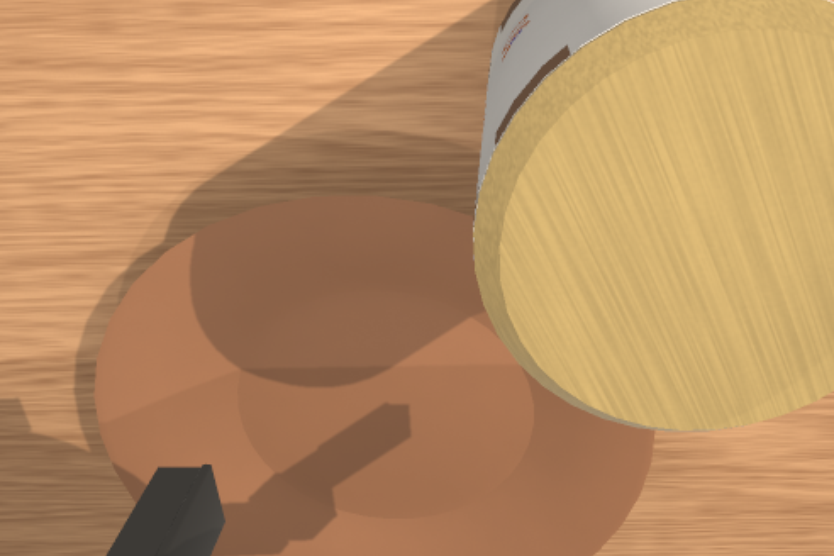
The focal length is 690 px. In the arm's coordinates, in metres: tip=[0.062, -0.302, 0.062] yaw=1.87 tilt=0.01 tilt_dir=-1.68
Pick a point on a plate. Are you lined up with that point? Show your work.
Plate: at (358, 414)
Going straight down, the gripper lands at: (530, 205)
Offset right in the image ≈ -0.060 m
Offset up in the image ≈ -0.083 m
Image right, in the arm's axes = (cos(yaw), sin(yaw)) = (cos(1.87), sin(1.87)) = (-0.295, 0.956)
Image up, in the arm's axes = (-sin(yaw), cos(yaw)) = (-0.956, -0.295)
Move = offset right · image right + offset up · image up = -0.060 · (-0.295, 0.956) + (-0.083) · (-0.956, -0.295) = (0.097, -0.033) m
New position = tip + move = (0.062, -0.302) + (0.097, -0.033) = (0.159, -0.335) m
Length of the move = √(0.097² + (-0.033)²) = 0.102 m
Lined up (within 0.02 m)? 0.102 ≥ 0.02, so no
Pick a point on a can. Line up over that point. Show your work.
Can: at (706, 189)
Going straight down, the gripper lands at: (530, 205)
Offset right in the image ≈ 0.020 m
Offset up in the image ≈ 0.051 m
Image right, in the arm's axes = (cos(yaw), sin(yaw)) = (cos(1.87), sin(1.87)) = (-0.295, 0.956)
Image up, in the arm's axes = (-sin(yaw), cos(yaw)) = (-0.956, -0.295)
Move = offset right · image right + offset up · image up = 0.020 · (-0.295, 0.956) + 0.051 · (-0.956, -0.295) = (-0.055, 0.004) m
New position = tip + move = (0.062, -0.302) + (-0.055, 0.004) = (0.007, -0.298) m
Length of the move = √((-0.055)² + 0.004²) = 0.055 m
Already lined up (within 0.02 m)? 0.055 ≥ 0.02, so no
